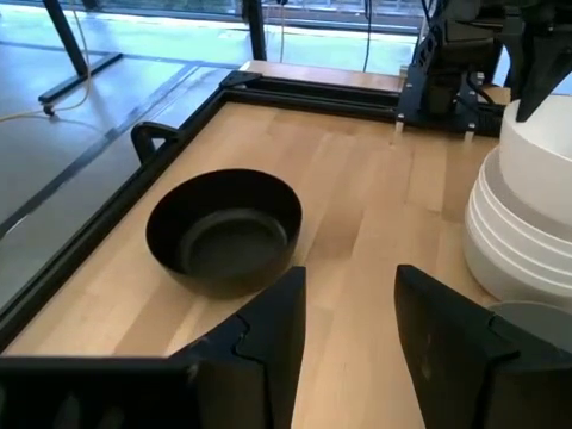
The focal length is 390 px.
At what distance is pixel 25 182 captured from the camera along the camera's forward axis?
6.633 ft

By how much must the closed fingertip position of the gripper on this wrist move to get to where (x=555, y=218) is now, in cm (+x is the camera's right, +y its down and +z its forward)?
(19.2, -1.7, 17.6)

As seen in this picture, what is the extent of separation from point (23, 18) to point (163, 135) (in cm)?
437.2

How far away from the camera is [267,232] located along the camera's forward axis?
0.46 meters

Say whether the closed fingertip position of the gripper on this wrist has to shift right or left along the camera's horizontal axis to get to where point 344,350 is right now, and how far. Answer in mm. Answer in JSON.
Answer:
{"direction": "right", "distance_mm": 36}

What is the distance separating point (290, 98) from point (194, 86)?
2.24 metres

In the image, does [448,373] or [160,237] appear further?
[160,237]

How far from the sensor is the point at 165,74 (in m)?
2.87

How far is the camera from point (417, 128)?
0.61 m

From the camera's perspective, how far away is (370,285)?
0.40 metres

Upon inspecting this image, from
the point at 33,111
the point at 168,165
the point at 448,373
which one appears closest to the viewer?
the point at 448,373

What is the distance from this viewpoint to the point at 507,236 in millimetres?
319

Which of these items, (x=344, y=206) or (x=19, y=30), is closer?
(x=344, y=206)

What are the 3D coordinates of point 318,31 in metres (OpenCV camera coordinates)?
(0.275, -1.508, 3.171)

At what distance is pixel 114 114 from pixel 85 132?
22.7 centimetres

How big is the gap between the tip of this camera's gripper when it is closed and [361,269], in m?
0.32

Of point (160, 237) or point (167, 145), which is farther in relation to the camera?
point (167, 145)

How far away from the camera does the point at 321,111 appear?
653mm

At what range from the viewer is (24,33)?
3.54 meters

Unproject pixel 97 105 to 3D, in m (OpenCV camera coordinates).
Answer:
(-1.211, -0.703, 2.579)

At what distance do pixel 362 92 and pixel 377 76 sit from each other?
0.07 metres

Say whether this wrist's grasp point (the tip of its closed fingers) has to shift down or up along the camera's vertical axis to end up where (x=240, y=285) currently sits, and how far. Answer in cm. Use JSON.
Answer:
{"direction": "down", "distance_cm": 4.6}

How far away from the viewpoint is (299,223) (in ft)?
1.31

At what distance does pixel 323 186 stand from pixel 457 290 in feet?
0.71

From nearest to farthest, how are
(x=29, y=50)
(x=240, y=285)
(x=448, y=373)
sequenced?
(x=448, y=373), (x=240, y=285), (x=29, y=50)

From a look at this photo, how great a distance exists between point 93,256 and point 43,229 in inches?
61.39

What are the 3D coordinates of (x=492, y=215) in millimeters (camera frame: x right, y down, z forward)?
(186, 0, 332)
